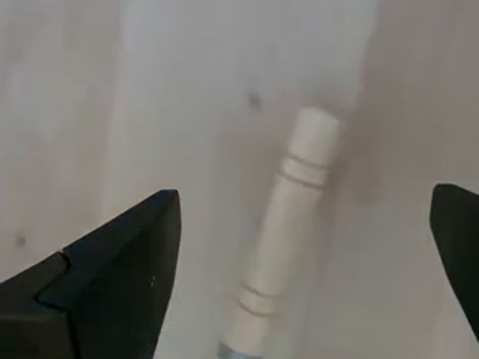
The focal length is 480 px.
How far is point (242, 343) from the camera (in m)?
0.192
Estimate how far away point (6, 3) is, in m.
0.190
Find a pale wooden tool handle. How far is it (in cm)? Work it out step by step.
Pixel: (311, 146)
Edge pixels: (263, 226), (304, 239)
Apparent size = √((304 − 263)² + (239 − 226)²) = 43 px
Real size ≈ 1.7 cm
Distance = focal length × real size ÷ apparent size = 480 × 1.7 ÷ 43 = 19.0 cm
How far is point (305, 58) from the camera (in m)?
0.177
